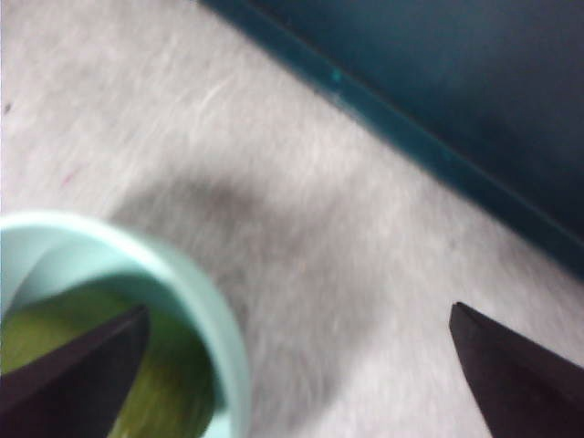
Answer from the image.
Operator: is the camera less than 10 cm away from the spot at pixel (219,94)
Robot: No.
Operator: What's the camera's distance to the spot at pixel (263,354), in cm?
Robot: 16.7 cm.
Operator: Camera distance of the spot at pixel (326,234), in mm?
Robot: 160 mm.
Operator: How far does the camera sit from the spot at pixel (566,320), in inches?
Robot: 5.8 in.
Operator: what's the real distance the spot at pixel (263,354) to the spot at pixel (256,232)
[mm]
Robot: 50 mm.
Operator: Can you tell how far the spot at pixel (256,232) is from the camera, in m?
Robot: 0.165 m.
